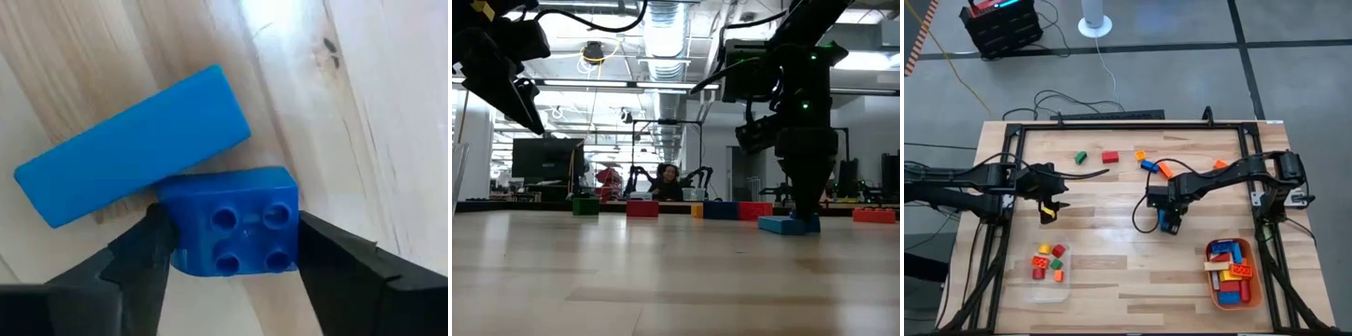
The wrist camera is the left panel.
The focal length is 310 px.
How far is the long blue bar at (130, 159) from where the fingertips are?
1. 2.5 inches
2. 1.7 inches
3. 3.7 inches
2

